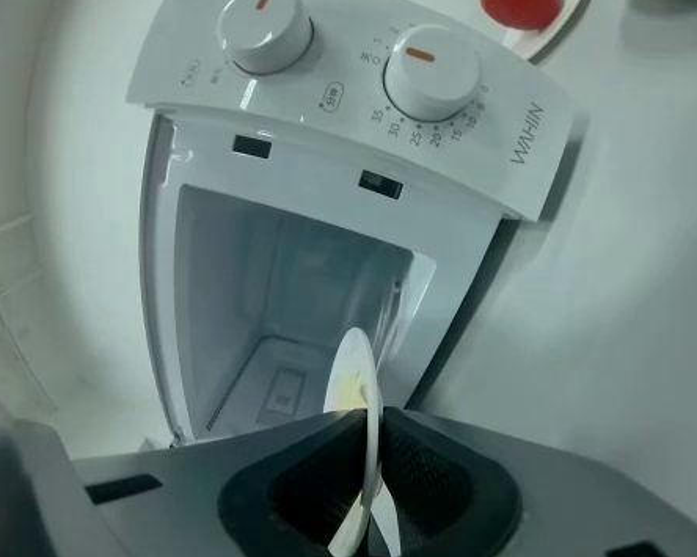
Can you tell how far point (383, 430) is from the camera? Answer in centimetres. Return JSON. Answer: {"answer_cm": 9.4}
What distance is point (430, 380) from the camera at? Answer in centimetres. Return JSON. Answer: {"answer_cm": 20.1}
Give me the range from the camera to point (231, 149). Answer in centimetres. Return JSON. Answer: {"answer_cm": 13.0}
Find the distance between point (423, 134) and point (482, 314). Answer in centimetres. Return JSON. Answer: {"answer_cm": 13.0}
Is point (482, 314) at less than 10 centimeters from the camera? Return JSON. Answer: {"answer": false}
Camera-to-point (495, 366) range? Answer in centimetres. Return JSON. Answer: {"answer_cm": 12.8}
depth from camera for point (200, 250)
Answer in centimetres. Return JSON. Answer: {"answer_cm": 18.5}
